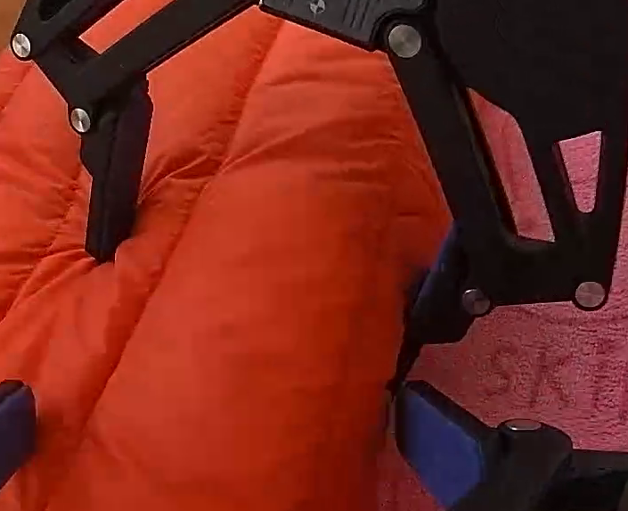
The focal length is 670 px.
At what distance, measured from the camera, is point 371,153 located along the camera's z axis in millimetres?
174

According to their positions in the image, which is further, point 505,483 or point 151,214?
point 151,214

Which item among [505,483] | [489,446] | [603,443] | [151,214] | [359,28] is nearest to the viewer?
[505,483]

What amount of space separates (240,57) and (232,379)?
0.121m

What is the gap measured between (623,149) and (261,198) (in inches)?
3.43

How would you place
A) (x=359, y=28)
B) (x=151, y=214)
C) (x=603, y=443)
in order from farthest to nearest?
(x=151, y=214) > (x=603, y=443) > (x=359, y=28)

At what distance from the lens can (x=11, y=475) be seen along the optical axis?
12.0cm

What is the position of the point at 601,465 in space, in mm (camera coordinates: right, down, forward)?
(45, 32, 91)

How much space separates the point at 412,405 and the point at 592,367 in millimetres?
66

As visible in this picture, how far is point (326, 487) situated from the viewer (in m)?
0.130

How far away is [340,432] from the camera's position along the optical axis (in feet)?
0.449

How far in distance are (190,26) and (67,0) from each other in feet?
0.131

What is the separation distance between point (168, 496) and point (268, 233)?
66 millimetres

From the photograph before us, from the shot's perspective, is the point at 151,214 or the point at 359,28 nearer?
the point at 359,28

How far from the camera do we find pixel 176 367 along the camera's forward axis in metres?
0.139

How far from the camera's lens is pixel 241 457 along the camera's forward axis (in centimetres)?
12.6

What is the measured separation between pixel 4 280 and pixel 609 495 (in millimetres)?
169

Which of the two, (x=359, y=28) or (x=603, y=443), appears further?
(x=603, y=443)

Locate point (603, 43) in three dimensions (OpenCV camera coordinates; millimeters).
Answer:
(57, -40, 116)

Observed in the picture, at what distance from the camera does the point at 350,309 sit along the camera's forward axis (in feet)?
0.492

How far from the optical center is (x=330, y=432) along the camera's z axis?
135 millimetres

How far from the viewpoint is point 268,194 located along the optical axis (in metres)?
0.166

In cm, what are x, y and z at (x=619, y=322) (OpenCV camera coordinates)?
(9.0, 2.0, 18.0)
